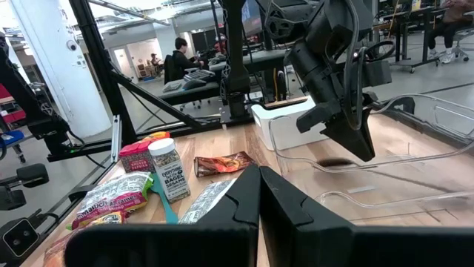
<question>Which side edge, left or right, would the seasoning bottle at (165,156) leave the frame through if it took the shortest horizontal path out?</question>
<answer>Left.</answer>
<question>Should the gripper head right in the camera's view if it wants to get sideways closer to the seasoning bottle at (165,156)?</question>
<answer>No.</answer>
